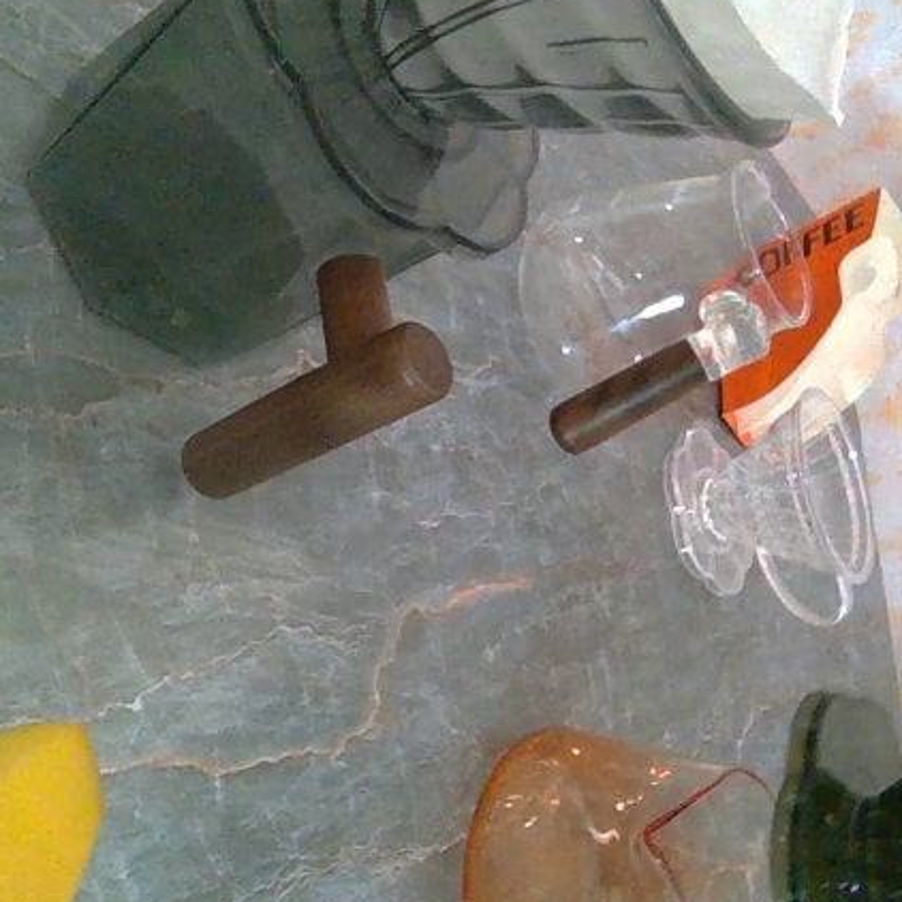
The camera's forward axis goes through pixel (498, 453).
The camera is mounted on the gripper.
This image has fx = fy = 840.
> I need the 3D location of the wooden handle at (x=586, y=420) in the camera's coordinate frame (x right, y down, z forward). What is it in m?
(0.035, -0.013, 0.333)
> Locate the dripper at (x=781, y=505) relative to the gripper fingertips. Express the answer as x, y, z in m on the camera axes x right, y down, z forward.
(0.142, -0.008, 0.330)
